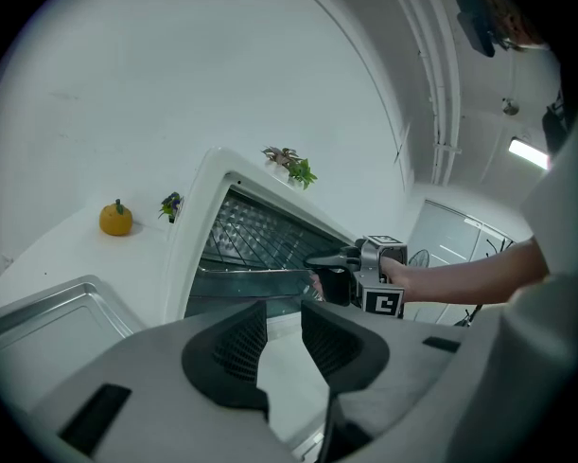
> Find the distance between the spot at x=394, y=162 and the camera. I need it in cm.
124.8
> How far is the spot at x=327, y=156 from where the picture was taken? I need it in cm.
69.9
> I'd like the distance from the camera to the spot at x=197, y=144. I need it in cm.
36.0
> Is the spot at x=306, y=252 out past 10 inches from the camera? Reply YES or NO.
YES
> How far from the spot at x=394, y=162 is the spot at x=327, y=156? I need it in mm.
1115
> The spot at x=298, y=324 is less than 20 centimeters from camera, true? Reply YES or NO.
NO
